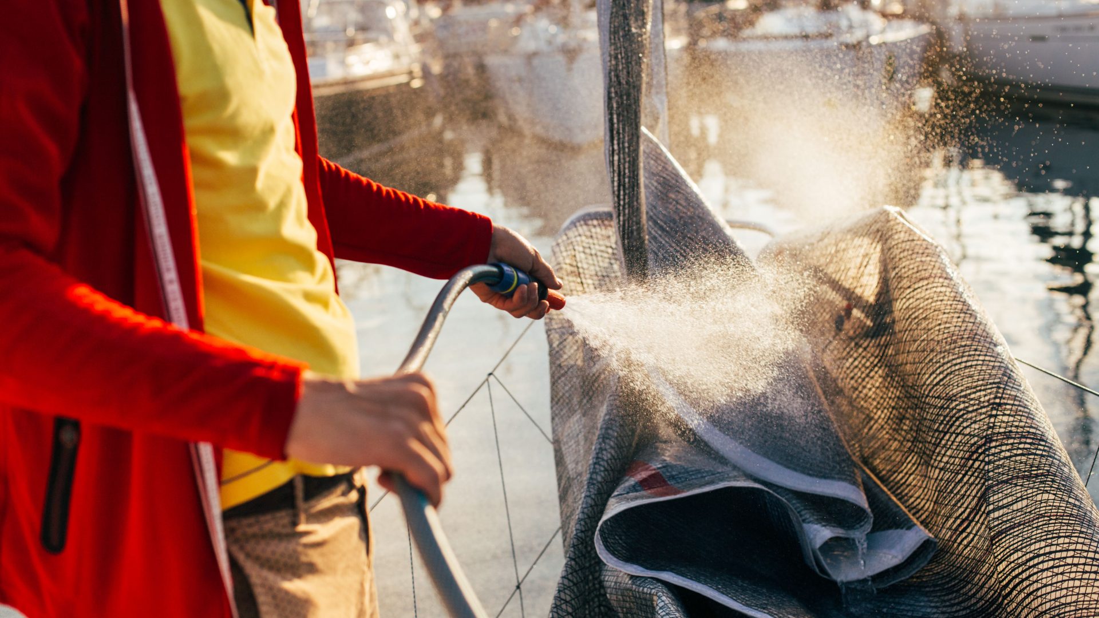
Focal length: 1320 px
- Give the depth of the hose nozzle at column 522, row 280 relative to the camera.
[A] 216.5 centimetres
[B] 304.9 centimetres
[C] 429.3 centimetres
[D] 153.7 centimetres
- A
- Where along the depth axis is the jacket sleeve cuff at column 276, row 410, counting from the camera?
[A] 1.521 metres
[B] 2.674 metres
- A
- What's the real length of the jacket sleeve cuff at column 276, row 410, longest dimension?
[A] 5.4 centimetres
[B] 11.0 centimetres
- B
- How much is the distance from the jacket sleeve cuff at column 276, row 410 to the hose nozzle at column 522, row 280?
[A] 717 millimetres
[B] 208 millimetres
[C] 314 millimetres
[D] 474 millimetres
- A
